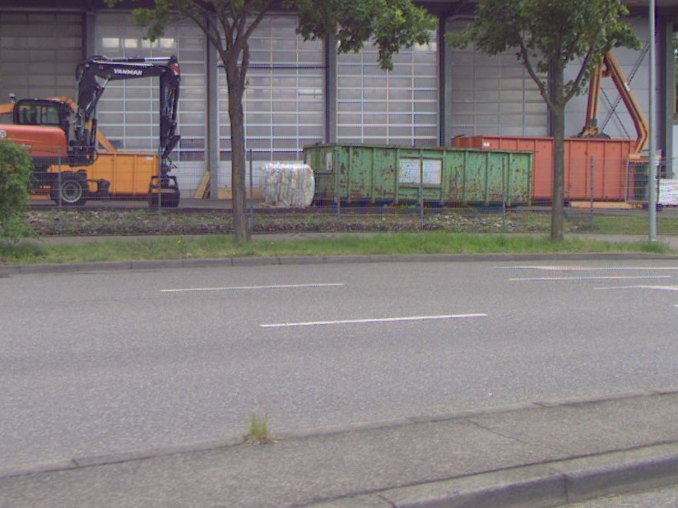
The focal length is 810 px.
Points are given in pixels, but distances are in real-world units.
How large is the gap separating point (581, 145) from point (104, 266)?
80.7ft

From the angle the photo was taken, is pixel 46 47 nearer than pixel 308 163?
No

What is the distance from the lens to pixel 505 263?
15711mm

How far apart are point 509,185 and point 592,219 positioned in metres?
2.51

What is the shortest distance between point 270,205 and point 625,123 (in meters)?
21.5

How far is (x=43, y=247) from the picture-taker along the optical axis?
47.5 ft

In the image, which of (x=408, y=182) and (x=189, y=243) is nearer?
(x=189, y=243)

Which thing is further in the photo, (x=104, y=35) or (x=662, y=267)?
(x=104, y=35)

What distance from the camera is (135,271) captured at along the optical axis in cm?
1286

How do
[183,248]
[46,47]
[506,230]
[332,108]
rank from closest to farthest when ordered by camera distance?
[183,248] → [506,230] → [46,47] → [332,108]

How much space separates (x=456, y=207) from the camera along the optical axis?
24765 millimetres

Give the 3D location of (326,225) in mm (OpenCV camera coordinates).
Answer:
(-382, -741, 21874)

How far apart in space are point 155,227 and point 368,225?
209 inches

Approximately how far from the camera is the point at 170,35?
106 ft

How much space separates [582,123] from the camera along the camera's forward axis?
115ft

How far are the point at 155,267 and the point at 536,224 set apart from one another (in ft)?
45.7

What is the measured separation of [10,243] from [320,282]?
20.5ft

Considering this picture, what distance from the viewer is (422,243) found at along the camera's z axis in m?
17.9

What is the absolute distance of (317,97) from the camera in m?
34.1

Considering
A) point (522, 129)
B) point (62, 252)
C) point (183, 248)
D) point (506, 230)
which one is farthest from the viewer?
point (522, 129)

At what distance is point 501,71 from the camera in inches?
1431

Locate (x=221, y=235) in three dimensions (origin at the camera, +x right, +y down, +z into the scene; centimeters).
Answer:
(-246, -37, 1676)

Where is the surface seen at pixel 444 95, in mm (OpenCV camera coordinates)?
(4363, -6482, 35265)
